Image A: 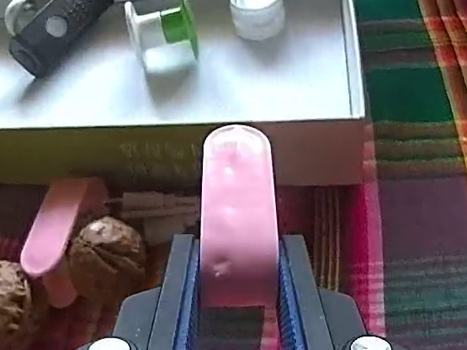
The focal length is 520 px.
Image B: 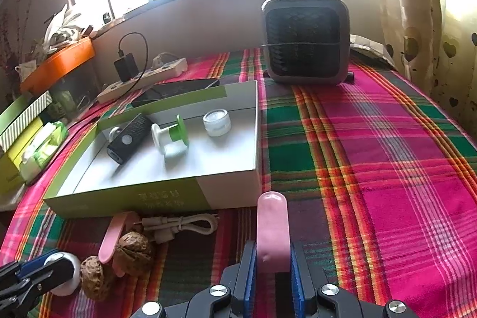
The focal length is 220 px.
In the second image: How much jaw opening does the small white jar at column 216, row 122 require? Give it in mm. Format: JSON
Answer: {"value_mm": 27}
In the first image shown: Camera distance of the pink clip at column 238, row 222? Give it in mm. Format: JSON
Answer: {"value_mm": 117}
